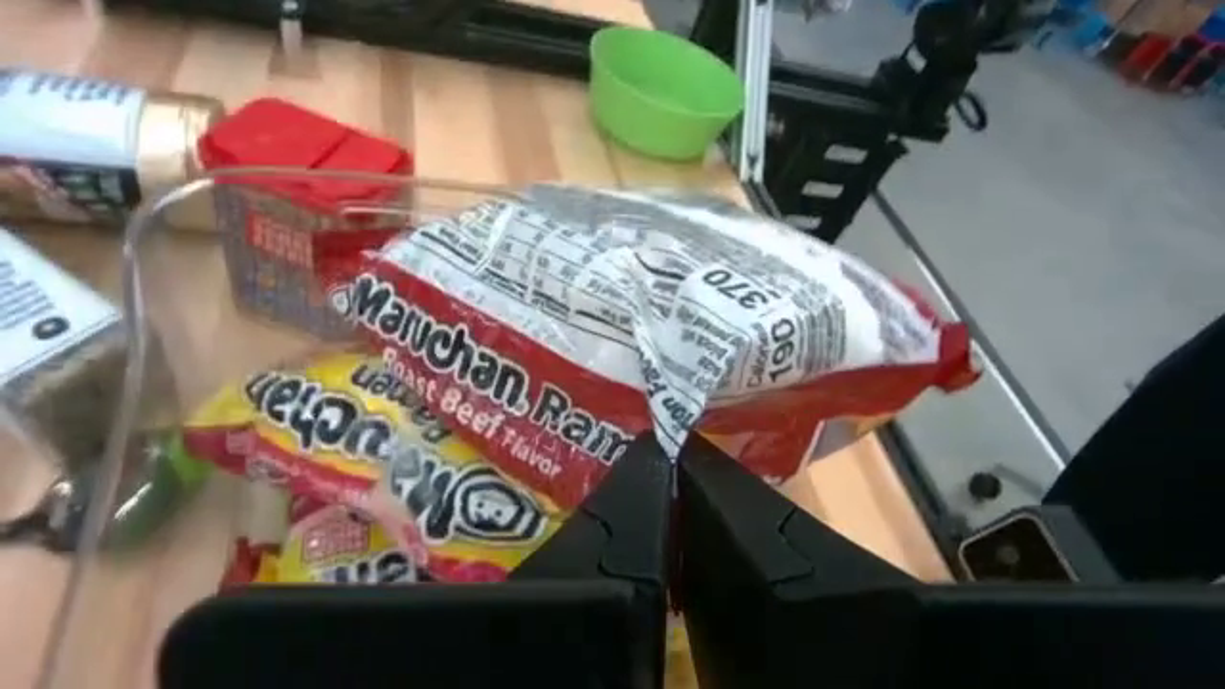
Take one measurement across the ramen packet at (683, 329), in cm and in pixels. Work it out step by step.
Physical span ≈ 12.1 cm
Opposite edges: (386, 369), (918, 299)
Apparent span = √((918 - 386)² + (369 - 299)²) = 537 px
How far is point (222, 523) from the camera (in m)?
0.212
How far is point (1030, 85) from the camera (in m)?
3.669
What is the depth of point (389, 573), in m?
0.151
